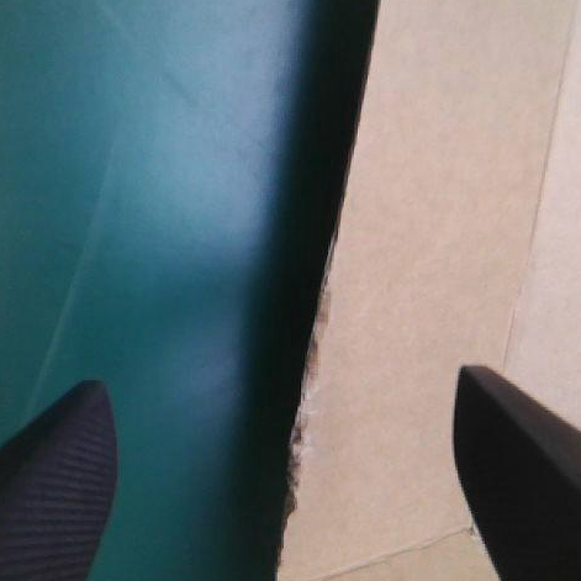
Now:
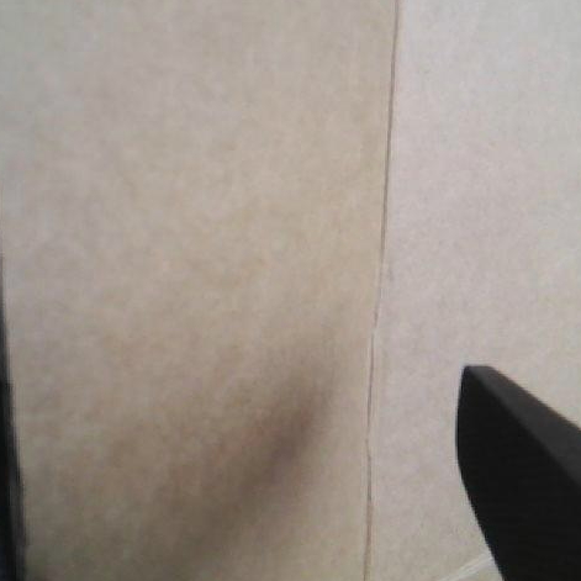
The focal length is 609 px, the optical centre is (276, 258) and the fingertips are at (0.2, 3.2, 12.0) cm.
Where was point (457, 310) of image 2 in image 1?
[580, 309]
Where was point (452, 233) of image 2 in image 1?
out of view
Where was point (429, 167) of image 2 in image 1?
[569, 202]
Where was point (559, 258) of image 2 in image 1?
out of view
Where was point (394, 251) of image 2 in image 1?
[538, 250]
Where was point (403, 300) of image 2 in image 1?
[540, 287]
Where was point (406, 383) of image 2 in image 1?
[535, 349]
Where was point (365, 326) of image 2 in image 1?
[511, 293]
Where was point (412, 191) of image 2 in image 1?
[556, 214]
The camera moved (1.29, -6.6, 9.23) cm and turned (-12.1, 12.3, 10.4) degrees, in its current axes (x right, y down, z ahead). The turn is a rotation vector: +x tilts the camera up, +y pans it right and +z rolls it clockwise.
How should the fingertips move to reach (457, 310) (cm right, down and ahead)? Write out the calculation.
Match in image 1: (580, 309)
Lens distortion: small
With the camera's turn undone = (580, 309) rotated by (12.1, -12.3, -10.4) degrees = (426, 140)
Parallax in y = 140 - 310 = -170 px
Pixels from centre = 140 - 258 = -118 px
Depth = (focal length * move down - pixels from centre * move ahead) / parallax = (609 * (-6.6) - (-118) * 9.23) / (-170) = (-4019.4 - (-1089.14)) / (-170) = -2930.26 / (-170) = 17.2 cm
Right of the camera = (x - centre x) * depth / focal length = (457 - 276) * 17.2 / 609 = 5.1 cm
Down from the camera = (y - centre y) * depth / focal length = (310 - 258) * 17.2 / 609 = 1.5 cm
Offset = (right, down, depth) - fingertips = (5.1, 1.5, 17.2) - (0.2, 3.2, 12.0) = (4.9, -1.7, 5.2) cm
Between the fingers? no
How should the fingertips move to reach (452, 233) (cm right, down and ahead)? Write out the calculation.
Match in image 1: out of view, so can't triangulate
Depth: about 16.4 cm
Right of the camera = (x - centre x) * depth / focal length = (452 - 276) * 16.4 / 609 = 4.7 cm
Down from the camera = (y - centre y) * depth / focal length = (233 - 258) * 16.4 / 609 = -0.7 cm
Offset = (right, down, depth) - fingertips = (4.7, -0.7, 16.4) - (0.2, 3.2, 12.0) = (4.5, -3.9, 4.4) cm
Between the fingers? no
